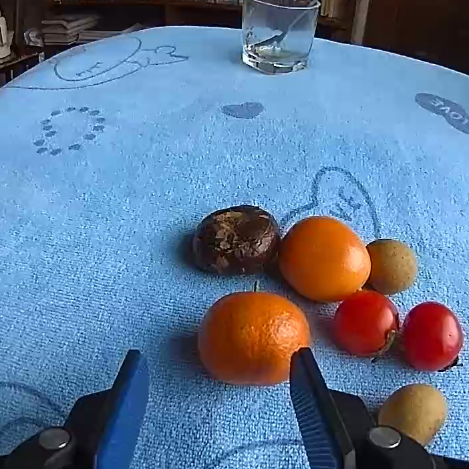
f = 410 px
<question>Considering the gripper fingers open to 2 centimetres, is the orange at pixel [250, 333] too wide to fit between them?</question>
<answer>yes</answer>
<question>Which horizontal direction does the small tan fruit at pixel [417, 409] take toward the orange at pixel [250, 333] in this image, right or left?</question>
<answer>left</answer>
<question>In the image, should the orange at pixel [250, 333] move up or down to reach the small tan fruit at pixel [417, 409]?</question>
<answer>down</answer>
